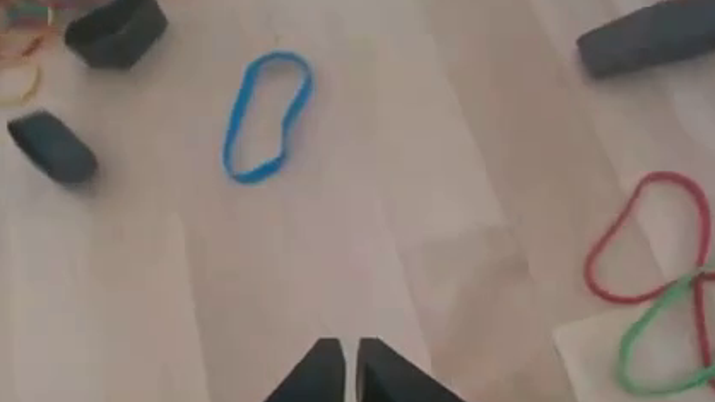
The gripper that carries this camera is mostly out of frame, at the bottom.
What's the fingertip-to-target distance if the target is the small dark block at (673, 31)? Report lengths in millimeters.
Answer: I estimate 222 mm.
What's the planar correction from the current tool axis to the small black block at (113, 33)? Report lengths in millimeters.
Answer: It's 104 mm to the left and 77 mm up in the gripper's frame.
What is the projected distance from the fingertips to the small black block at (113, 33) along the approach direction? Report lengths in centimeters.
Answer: 22 cm forward.
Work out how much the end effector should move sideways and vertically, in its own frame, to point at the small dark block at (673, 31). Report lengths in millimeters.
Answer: To line the gripper up with the small dark block at (673, 31) in its own frame, it should move 144 mm to the right and 73 mm up.
